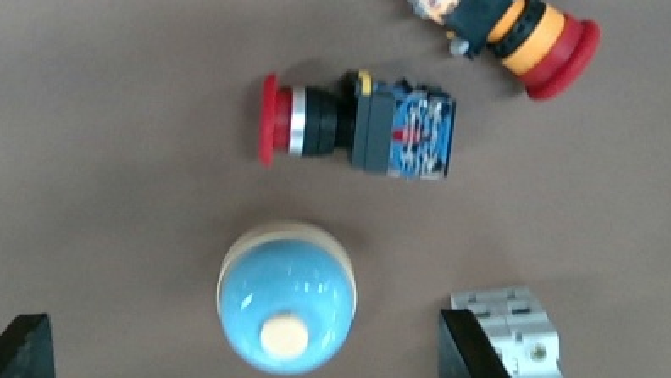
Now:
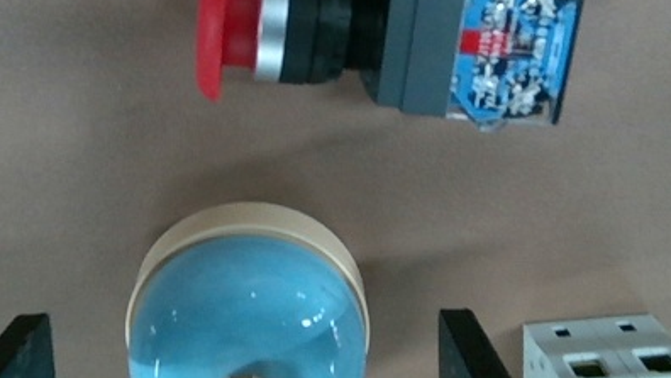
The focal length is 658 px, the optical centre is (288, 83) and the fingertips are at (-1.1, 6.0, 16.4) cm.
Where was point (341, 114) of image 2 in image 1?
[336, 170]
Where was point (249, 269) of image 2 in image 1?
[288, 257]
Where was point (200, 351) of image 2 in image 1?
[260, 301]
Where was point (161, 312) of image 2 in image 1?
[238, 281]
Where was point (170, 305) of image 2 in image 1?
[243, 277]
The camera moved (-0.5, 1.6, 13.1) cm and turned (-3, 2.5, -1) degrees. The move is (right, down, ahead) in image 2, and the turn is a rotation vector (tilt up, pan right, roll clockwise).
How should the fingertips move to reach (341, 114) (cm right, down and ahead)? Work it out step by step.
Match in image 1: (336, 170)
Lens distortion: small
Corrected for the turn = (336, 170) rotated by (3, -2.5, 1) degrees = (306, 136)
Parallax in x = 306 − 341 = -35 px
Pixels from centre = 306 − 288 = 18 px
Depth = (focal length × move right − pixels from centre × move ahead) / parallax = (658 × (-0.5) − 18 × 13.1) / (-35) = (-329 − 235.8) / (-35) = -564.8 / (-35) = 16.1 cm
Right of the camera = (x − centre x) × depth / focal length = (341 − 288) × 16.1 / 658 = 1.3 cm
Down from the camera = (y − centre y) × depth / focal length = (114 − 83) × 16.1 / 658 = 0.8 cm
From the fingertips = (right, down, depth) − fingertips = (1.3, 0.8, 16.1) − (-1.1, 6.0, 16.4) = (2.4, -5.2, -0.3) cm
Between the fingers? no
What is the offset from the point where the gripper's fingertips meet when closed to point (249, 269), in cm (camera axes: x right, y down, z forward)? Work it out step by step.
Match in image 1: (288, 257)
Lens distortion: small
Corrected for the turn = (288, 257) rotated by (3, -2.5, 1) degrees = (257, 220)
Parallax in y = 220 − 269 = -49 px
Pixels from centre = 220 − 83 = 137 px
Depth = (focal length × move down − pixels from centre × move ahead) / parallax = (658 × 1.6 − 137 × 13.1) / (-49) = (1052.8 − 1794.7) / (-49) = -741.9 / (-49) = 15.1 cm
Right of the camera = (x − centre x) × depth / focal length = (249 − 288) × 15.1 / 658 = -0.9 cm
Down from the camera = (y − centre y) × depth / focal length = (269 − 83) × 15.1 / 658 = 4.3 cm
From the fingertips = (right, down, depth) − fingertips = (-0.9, 4.3, 15.1) − (-1.1, 6.0, 16.4) = (0.2, -1.7, -1.3) cm
Between the fingers? no
